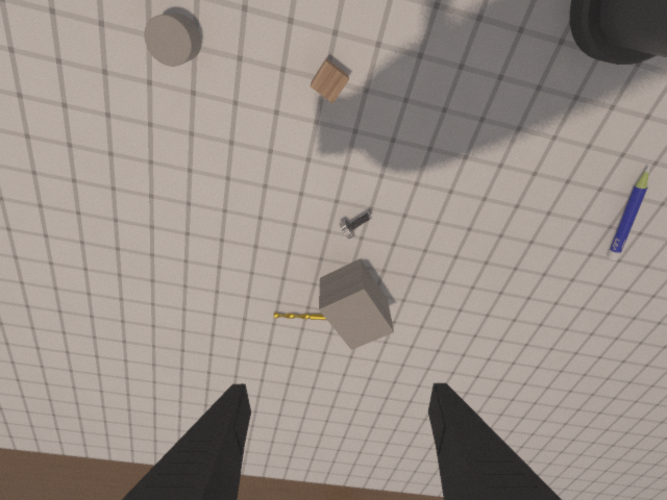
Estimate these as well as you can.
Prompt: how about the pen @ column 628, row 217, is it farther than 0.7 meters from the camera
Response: Nope.

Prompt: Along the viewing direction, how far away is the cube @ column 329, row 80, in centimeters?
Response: It's 30.0 centimeters away.

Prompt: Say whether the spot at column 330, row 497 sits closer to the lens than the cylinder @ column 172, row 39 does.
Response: Nope.

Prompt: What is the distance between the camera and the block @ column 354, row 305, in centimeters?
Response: Estimated at 38.4 centimeters.

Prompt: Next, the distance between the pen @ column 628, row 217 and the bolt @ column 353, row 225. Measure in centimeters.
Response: Around 26.7 centimeters, point to point.

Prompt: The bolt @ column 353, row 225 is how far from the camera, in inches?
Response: It's about 14.9 inches away.

